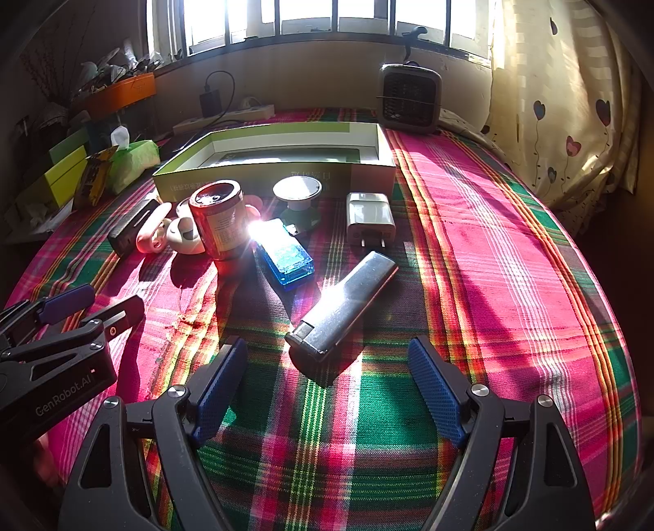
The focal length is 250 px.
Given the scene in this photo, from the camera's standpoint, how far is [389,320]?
131 millimetres

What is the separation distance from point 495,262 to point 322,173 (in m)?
0.16

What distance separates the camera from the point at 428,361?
0.293ft

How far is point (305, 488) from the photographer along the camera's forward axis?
2.95 inches

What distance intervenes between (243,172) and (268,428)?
0.640ft

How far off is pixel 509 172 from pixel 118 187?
613 millimetres

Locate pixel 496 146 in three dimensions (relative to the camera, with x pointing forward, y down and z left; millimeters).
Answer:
(409, -283, -381)

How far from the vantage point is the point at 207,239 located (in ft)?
0.42

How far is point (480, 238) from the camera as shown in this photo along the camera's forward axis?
18.0 cm

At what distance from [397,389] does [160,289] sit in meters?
0.16

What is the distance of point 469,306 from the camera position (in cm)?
13.6

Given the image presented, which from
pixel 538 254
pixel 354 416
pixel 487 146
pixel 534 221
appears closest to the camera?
pixel 354 416

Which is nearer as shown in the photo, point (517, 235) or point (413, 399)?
point (413, 399)

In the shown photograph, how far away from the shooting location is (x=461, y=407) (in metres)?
0.06

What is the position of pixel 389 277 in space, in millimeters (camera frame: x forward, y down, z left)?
(143, 2, -37)

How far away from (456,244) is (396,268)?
6.8 centimetres

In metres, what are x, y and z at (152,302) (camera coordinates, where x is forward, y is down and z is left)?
(0.141, 0.019, 0.117)

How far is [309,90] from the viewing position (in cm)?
50.8

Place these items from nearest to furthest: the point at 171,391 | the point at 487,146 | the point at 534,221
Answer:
the point at 171,391, the point at 534,221, the point at 487,146

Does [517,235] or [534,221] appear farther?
[534,221]

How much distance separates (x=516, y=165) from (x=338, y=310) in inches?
23.12

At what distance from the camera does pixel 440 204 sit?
21.2cm

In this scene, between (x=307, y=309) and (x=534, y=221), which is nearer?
(x=307, y=309)
